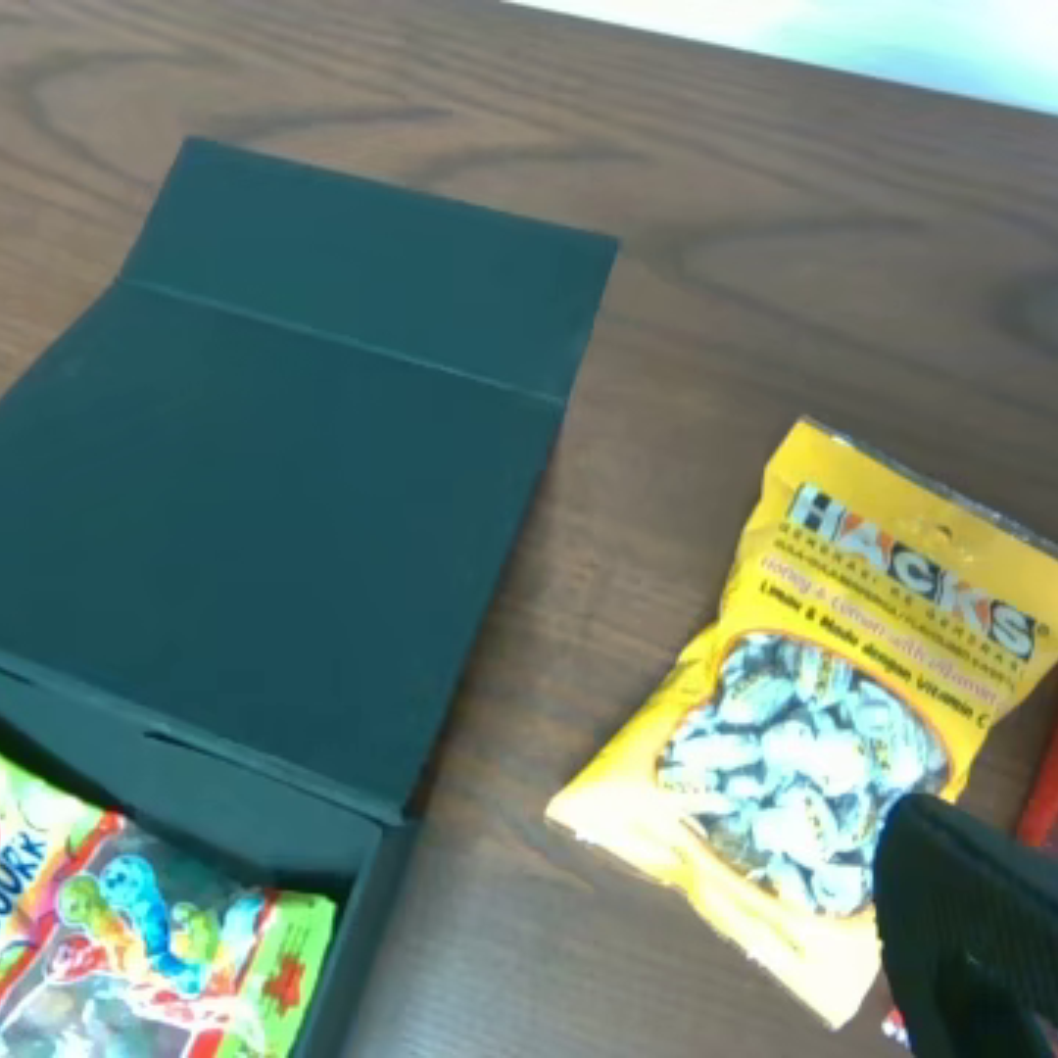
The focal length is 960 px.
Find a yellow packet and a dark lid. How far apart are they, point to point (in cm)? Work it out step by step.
Yellow packet: at (906, 606), depth ≈ 31.2 cm
Dark lid: at (207, 533), depth ≈ 32.4 cm
Difference in the image plane ≈ 23.3 cm
Depth difference = 32.4 - 31.2 = 1.2 cm
Distance = √(difference in the image plane² + depth difference²) = √(23.3² + 1.2²) = 23.3 cm
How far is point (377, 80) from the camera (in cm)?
43.0
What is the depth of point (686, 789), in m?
0.305
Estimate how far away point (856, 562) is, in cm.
31.9
